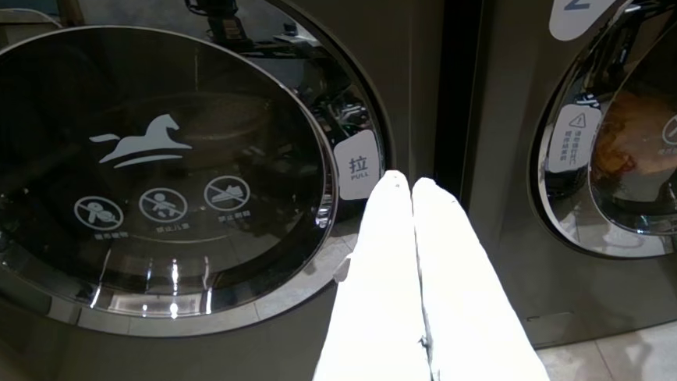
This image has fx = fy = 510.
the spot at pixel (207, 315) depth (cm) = 75
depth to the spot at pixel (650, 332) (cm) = 104
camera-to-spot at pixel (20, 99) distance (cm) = 52
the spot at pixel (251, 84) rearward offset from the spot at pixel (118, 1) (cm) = 7
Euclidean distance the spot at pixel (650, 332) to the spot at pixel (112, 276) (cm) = 103
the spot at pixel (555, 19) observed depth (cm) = 52
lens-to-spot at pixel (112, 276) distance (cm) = 69
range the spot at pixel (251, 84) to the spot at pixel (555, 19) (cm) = 31
